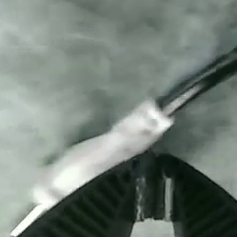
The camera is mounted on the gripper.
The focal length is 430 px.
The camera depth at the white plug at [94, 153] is 12.0 centimetres.
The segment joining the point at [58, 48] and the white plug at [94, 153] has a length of 3.2 centimetres.
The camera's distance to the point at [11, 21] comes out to 9.9 centimetres.
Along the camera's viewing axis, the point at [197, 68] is 10.3 centimetres out.
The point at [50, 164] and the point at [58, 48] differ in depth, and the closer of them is the point at [58, 48].
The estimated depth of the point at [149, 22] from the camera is 9.6 centimetres.
